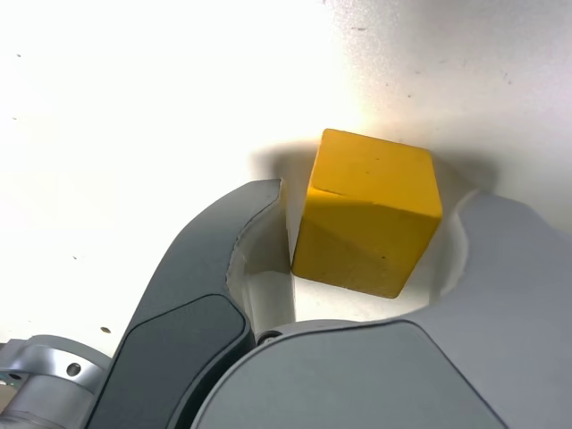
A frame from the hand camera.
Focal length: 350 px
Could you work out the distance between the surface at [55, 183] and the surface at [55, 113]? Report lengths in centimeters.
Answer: 4cm.
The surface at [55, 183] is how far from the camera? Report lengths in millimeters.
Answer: 181mm.
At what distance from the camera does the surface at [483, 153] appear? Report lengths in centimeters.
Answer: 12cm.
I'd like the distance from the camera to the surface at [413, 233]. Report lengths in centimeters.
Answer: 11cm.
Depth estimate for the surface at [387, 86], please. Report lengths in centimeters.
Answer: 12cm.
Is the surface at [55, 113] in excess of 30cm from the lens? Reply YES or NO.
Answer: NO.
